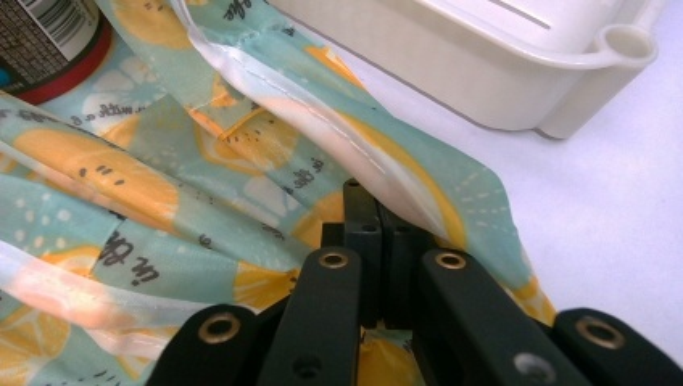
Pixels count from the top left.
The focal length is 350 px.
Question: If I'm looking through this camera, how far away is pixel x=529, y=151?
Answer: 12.6 centimeters.

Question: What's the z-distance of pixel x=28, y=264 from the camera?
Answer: 8.2 centimeters.

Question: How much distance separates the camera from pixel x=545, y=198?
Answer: 11.8 centimeters.

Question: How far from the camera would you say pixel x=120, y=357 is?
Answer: 7.9 centimeters.

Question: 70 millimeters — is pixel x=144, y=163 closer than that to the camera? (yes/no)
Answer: No.

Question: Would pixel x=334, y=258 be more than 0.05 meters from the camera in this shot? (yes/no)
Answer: Yes.

